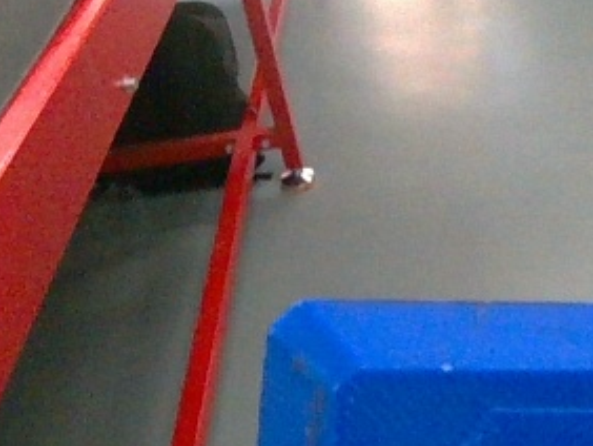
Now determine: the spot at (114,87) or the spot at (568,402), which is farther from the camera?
The spot at (114,87).
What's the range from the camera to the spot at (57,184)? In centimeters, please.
76.1 centimetres.
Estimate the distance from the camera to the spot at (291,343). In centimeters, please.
6.9 centimetres.
